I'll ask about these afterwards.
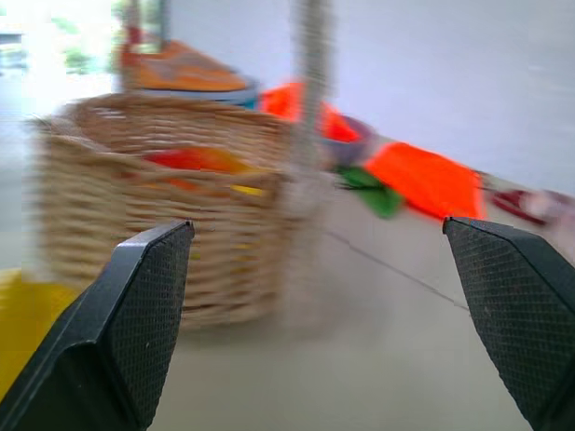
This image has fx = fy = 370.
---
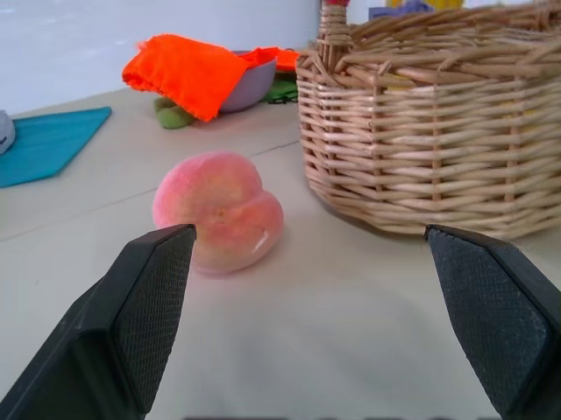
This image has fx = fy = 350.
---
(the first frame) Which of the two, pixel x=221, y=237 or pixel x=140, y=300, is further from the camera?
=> pixel x=221, y=237
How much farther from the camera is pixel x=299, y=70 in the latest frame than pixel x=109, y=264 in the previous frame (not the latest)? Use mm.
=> 148mm
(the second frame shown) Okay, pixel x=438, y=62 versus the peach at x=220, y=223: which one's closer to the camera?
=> pixel x=438, y=62
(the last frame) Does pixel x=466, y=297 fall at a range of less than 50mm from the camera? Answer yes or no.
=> no
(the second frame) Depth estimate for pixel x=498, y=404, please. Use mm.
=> 69mm
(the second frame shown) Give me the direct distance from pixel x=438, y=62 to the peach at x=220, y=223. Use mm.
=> 136mm
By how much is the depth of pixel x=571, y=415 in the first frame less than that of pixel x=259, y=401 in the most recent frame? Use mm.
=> 79mm
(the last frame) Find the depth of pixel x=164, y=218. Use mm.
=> 195mm
